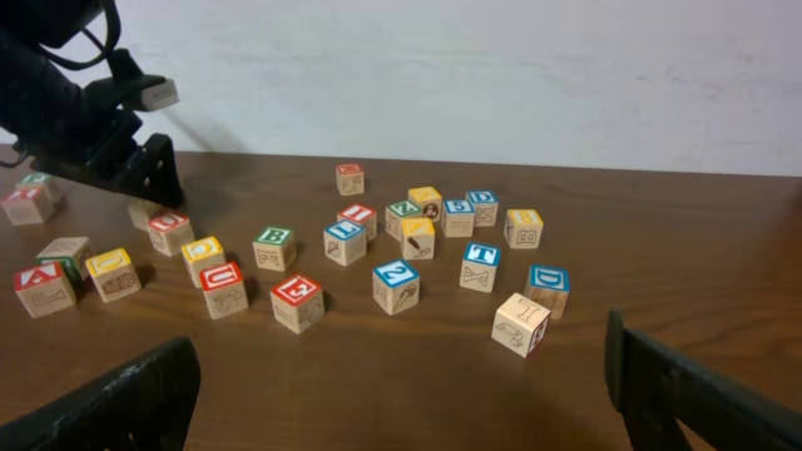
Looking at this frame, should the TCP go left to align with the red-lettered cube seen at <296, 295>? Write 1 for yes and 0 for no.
1
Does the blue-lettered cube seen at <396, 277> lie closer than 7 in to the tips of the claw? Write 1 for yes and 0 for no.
0
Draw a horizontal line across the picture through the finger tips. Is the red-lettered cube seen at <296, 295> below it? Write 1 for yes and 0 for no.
0.
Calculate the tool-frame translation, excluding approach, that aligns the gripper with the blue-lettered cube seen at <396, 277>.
Left 0.2 cm and down 10.7 cm.
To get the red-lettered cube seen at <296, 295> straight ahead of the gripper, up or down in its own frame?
Down.
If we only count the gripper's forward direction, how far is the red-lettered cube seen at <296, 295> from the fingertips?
19.0 cm.
